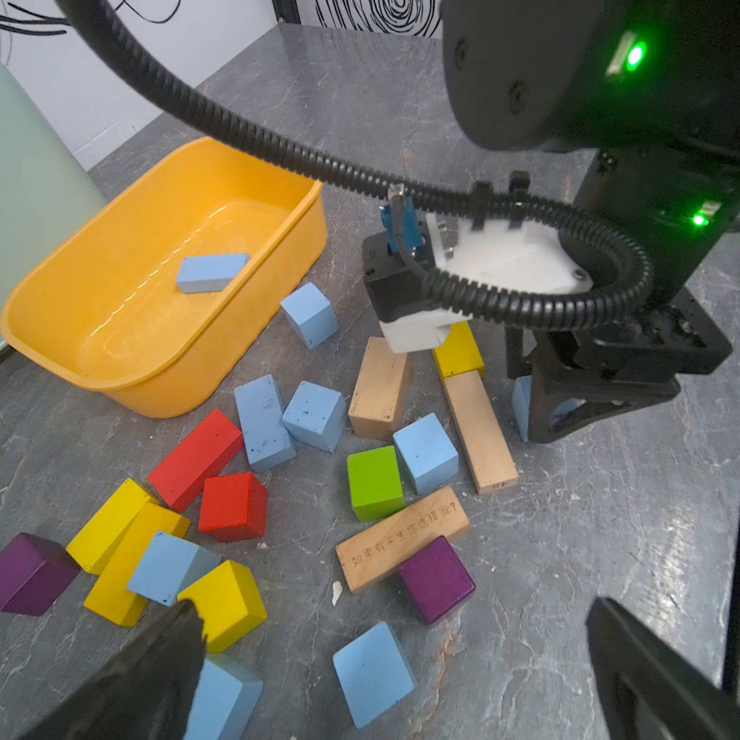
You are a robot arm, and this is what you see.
Direction check: does moving the light-blue cube @ (370, 661) to the glossy yellow plastic tub @ (98, 317) mean going left or right in the image?
left

With respect to the camera, is the light-blue cube @ (370, 661) moved farther or closer when it's brought to the blue brick @ (308, 312)?
farther

If the gripper fingers can only open to 2 cm, is the light-blue cube @ (370, 661) narrow enough to fit between them? (yes/no)
No.

In this photo, which way must the light-blue cube @ (370, 661) travel vertically to reach the blue cube @ (317, 412): up or down?
up

left or right: which way does the blue cube @ (317, 412) go to reach the glossy yellow plastic tub @ (98, 317)?
left

To get to the blue brick @ (308, 312) in this view, which way must the glossy yellow plastic tub @ (98, 317) slide, left or right?
right

To get to the light-blue cube @ (370, 661), which way along the depth axis does the glossy yellow plastic tub @ (98, 317) move, closer to the camera or farther from it?
closer

